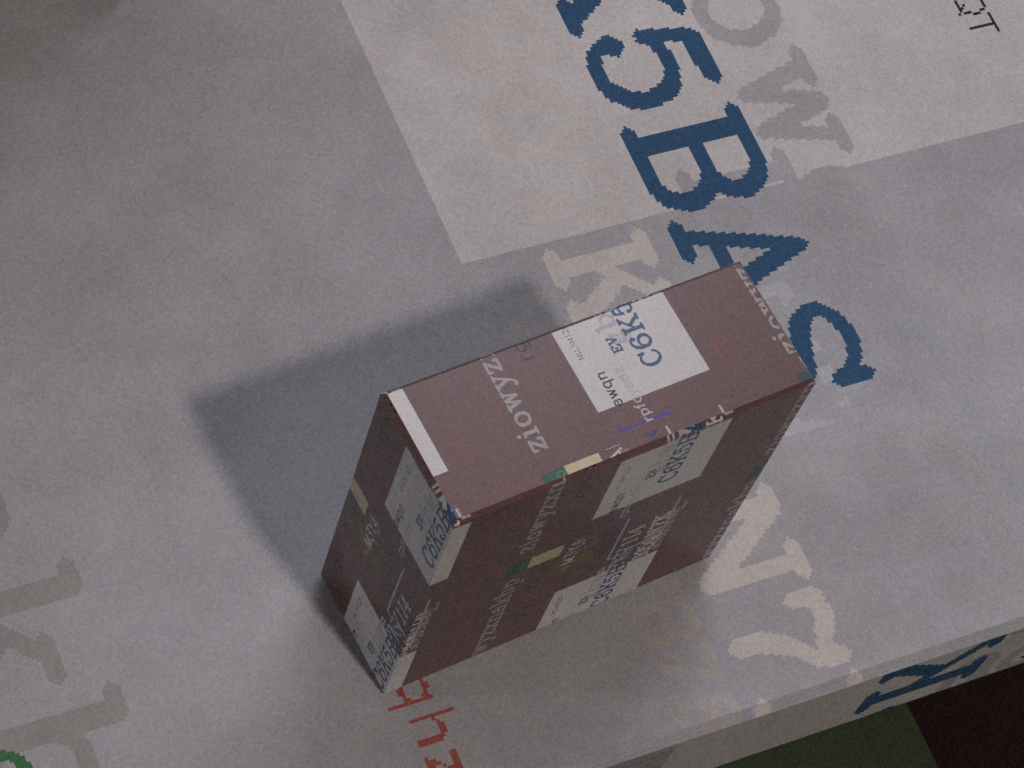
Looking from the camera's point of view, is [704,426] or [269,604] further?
[269,604]

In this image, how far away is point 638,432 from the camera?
483mm

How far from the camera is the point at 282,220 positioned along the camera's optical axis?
58.1 centimetres

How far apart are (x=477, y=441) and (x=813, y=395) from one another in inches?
5.22

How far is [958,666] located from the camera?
0.576m

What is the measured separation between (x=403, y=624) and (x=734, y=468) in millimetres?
70

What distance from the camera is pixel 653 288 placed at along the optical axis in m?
0.592

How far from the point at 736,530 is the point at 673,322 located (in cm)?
8.3

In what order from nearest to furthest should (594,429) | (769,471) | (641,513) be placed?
(594,429) < (641,513) < (769,471)

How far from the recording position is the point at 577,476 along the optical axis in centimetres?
47.7

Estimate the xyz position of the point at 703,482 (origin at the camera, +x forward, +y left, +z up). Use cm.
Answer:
(51.5, -3.7, -1.9)

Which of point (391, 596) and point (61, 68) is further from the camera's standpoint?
point (61, 68)

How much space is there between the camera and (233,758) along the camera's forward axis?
1.698ft

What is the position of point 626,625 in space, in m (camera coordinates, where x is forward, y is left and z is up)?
(0.549, -0.023, -0.049)

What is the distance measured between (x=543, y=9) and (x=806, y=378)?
0.529 ft

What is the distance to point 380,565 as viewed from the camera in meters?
0.507

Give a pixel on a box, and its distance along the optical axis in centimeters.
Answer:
(559, 472), 47.5 centimeters

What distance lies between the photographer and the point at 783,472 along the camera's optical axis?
575mm
